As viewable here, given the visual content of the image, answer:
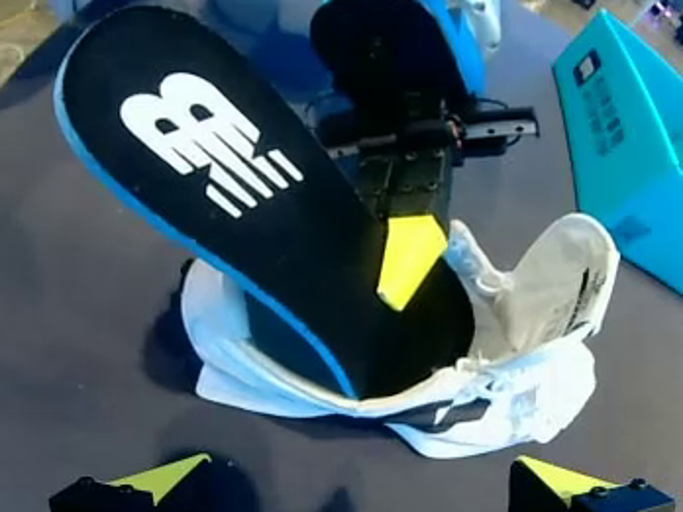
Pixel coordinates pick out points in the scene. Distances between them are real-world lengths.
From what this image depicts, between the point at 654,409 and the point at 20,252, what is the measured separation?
0.60 metres

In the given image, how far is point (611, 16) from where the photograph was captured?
45.9 cm

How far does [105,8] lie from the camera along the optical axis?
1.235 ft

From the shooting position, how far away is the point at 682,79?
48.5 cm

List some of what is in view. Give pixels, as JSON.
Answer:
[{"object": "insole", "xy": [232, 197]}]

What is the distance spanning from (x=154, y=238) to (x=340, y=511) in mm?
223

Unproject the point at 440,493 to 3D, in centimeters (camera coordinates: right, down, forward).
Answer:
(6.7, 16.1, 24.3)

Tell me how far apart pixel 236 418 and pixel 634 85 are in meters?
0.51

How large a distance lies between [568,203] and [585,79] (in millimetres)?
212

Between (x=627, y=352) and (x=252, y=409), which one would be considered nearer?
(x=252, y=409)

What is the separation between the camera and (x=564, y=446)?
28.2cm

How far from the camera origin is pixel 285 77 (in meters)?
0.38

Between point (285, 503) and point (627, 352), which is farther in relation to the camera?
point (627, 352)

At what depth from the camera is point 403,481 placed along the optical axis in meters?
0.24

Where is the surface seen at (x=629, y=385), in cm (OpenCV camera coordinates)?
(29.1, 12.2, 32.9)

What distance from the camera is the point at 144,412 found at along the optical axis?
22.0 centimetres

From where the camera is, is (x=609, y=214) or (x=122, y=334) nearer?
(x=122, y=334)

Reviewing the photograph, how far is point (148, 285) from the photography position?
0.26m
